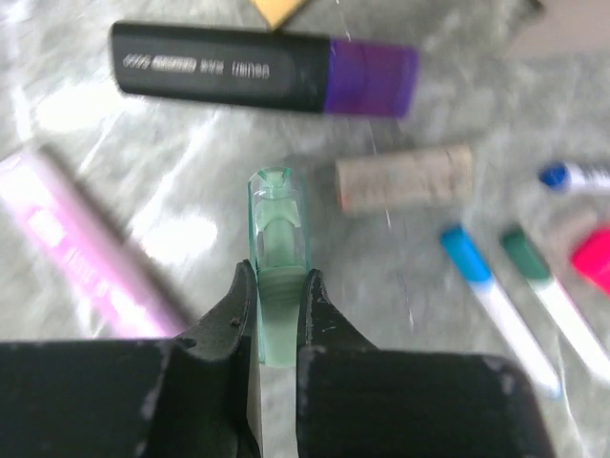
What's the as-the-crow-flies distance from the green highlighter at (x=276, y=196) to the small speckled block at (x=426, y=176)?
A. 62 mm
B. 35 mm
A.
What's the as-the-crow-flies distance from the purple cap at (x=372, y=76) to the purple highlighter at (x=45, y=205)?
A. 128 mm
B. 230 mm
A.
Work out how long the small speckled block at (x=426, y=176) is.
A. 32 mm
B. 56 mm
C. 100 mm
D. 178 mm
B.
